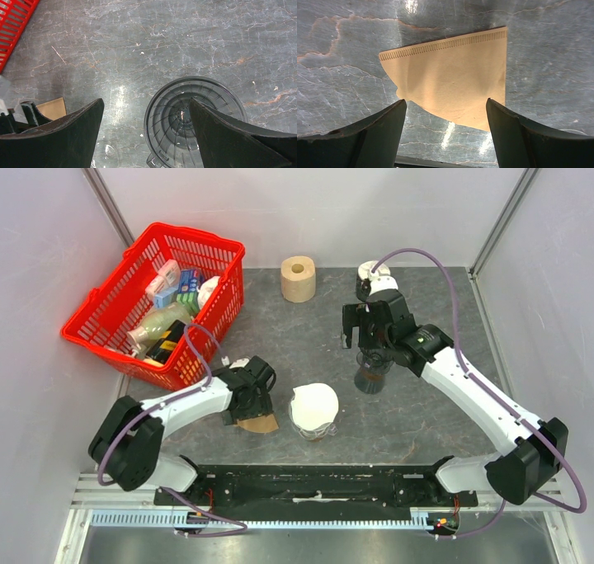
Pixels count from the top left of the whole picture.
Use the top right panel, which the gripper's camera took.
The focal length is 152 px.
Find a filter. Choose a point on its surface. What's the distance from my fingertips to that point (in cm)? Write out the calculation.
Where the fingertips would meet: pixel (446, 103), depth ≈ 14.9 cm
Filter: pixel (451, 80), depth ≈ 15.1 cm
Ahead = object depth − fingertip depth = 15.1 − 14.9 = 0.2 cm
Right of the fingertips ≈ 0.5 cm
Down from the fingertips ≈ -2.2 cm
Distance = √(ahead² + right² + down²) = √(0.2² + 0.5² + (-2.2)²) = 2.3 cm
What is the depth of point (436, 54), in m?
0.137
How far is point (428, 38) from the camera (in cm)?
13.0
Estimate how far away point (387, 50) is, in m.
0.135
